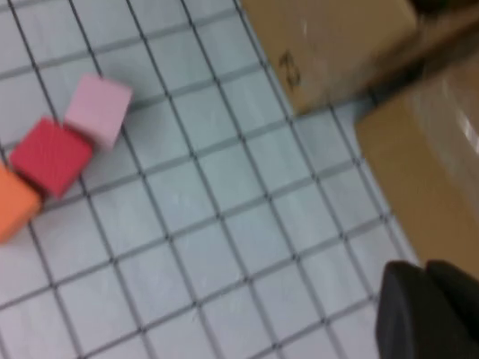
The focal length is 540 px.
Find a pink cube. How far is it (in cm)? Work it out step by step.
Pixel: (95, 114)
Edges: (87, 136), (110, 80)
Span in the image = sqrt((110 - 87)^2 + (136 - 80)^2) = 61 px
Actual span: about 3.9 cm
Distance = focal length * actual span / span in the image = 540 * 3.9 / 61 = 34.5 cm
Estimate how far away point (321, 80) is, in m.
0.370
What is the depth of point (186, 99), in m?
0.393
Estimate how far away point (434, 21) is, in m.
0.274
